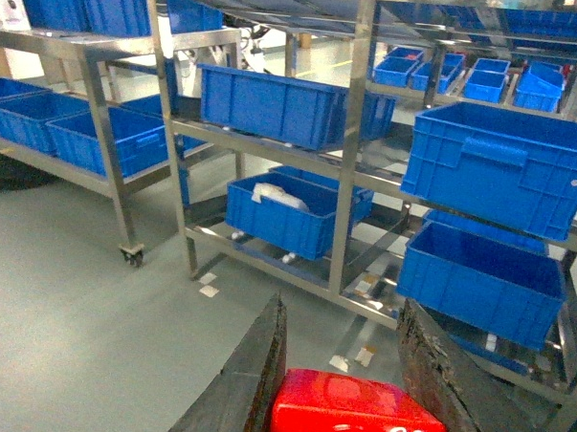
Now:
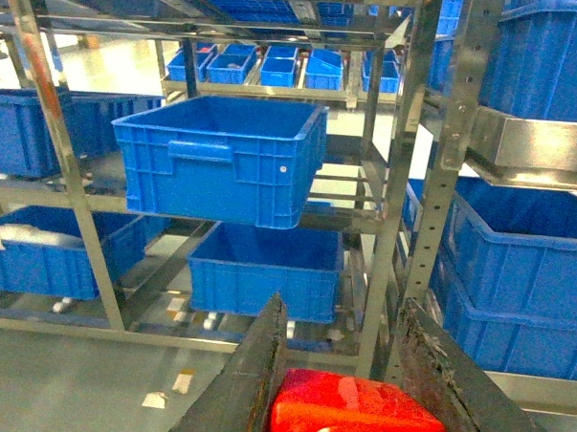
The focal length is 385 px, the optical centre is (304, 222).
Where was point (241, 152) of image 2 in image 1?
[534, 159]
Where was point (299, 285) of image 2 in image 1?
[512, 301]
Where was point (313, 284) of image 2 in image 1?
[529, 304]
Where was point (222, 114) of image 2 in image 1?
[477, 121]
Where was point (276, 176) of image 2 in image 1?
[564, 188]
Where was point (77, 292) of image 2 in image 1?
[302, 251]
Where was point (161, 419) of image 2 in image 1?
hidden
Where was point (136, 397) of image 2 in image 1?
[324, 354]
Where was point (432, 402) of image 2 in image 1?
on the gripper
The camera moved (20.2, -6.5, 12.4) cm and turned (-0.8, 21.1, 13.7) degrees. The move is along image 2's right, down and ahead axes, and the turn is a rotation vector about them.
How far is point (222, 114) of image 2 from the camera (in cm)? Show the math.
Match in image 1: (477, 121)
Lens distortion: small
Corrected for the turn = (477, 121) rotated by (0.8, -21.1, -13.7) degrees = (300, 104)
Disparity in x = 300 - 222 = 78 px
Pixels from centre = 300 - 304 = -4 px
Depth = (focal length · move right - pixels from centre · move ahead) / disparity = (385 · 20.2 - (-4) · 12.4) / 78 = (7777 - (-49.6)) / 78 = 7826.6 / 78 = 100.3 cm
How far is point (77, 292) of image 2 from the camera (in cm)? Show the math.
Match in image 1: (302, 251)
Lens distortion: small
Corrected for the turn = (302, 251) rotated by (0.8, -21.1, -13.7) degrees = (162, 265)
Disparity in x = 162 - 77 = 85 px
Pixels from centre = 162 - 304 = -142 px
Depth = (focal length · move right - pixels from centre · move ahead) / disparity = (385 · 20.2 - (-142) · 12.4) / 85 = (7777 - (-1760.8)) / 85 = 9537.8 / 85 = 112.2 cm
